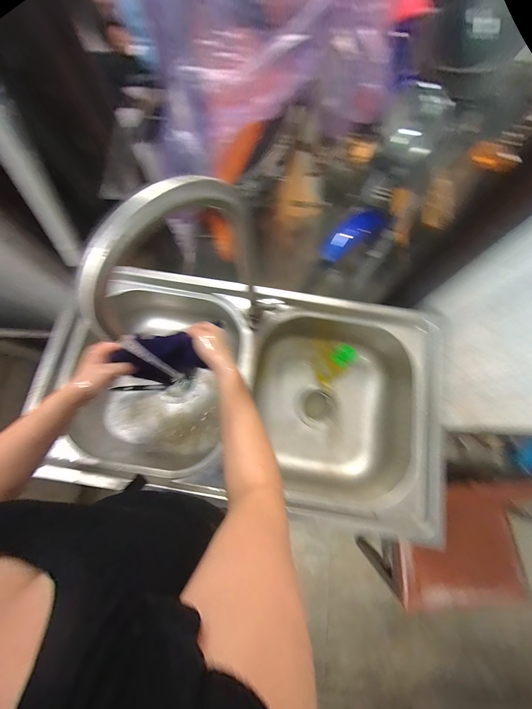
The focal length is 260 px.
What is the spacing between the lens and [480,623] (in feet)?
4.020

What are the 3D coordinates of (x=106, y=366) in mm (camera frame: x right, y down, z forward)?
(-244, 18, 400)

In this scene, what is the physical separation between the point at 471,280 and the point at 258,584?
596mm

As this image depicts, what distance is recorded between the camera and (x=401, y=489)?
48.6cm

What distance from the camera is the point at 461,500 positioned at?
86.2 centimetres

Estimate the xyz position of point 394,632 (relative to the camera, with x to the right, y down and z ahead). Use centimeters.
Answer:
(53.4, 115.7, 108.7)

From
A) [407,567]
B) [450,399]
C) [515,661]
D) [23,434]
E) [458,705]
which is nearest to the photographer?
[23,434]

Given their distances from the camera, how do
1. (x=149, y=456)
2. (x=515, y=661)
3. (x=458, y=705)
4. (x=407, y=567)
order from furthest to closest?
(x=515, y=661) → (x=458, y=705) → (x=407, y=567) → (x=149, y=456)

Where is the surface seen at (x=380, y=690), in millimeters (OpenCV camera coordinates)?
(426, 1256, 978)

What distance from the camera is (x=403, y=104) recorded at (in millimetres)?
682

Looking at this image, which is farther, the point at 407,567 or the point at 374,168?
the point at 374,168

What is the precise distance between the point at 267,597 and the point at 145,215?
0.280 meters

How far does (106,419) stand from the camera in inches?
25.05

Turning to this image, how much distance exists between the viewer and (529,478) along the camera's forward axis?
70.8 cm

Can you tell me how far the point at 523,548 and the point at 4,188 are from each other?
2.225 meters

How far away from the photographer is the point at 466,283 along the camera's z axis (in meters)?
0.515

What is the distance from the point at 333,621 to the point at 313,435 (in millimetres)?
1101

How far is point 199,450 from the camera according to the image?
620 millimetres

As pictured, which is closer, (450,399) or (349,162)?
(450,399)

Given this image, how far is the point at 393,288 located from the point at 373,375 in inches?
9.53

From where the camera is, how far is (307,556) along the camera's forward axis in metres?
1.138

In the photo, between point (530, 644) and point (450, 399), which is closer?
point (450, 399)

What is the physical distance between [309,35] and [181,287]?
31.89 inches
